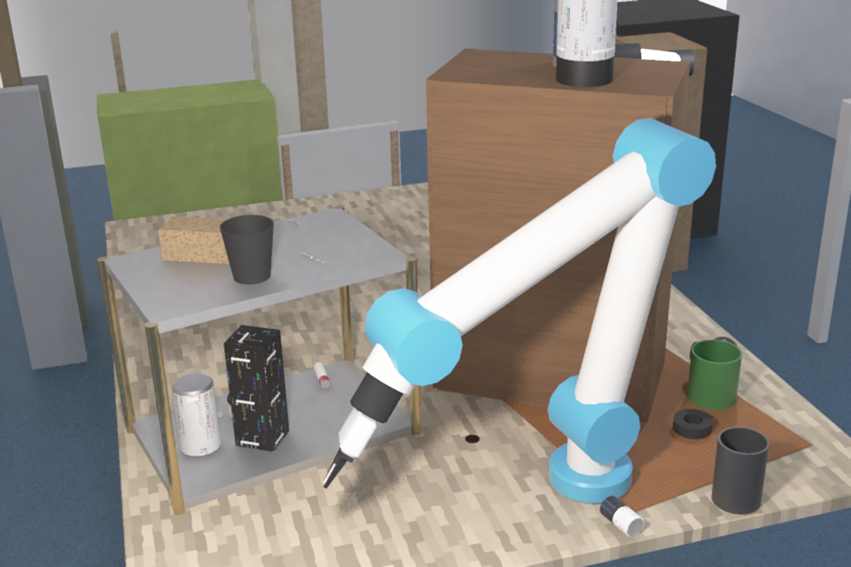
Q1. What's the range from the camera to the cup at (248, 247)? [meters]
A1. about 1.57 metres

Q2. I want to know how far the mug at (714, 374) is from the camera. [meters]
A2. about 1.82 metres

Q3. Has the box at (257, 387) got more than 3.3 metres of space between it and the camera?
A3. no

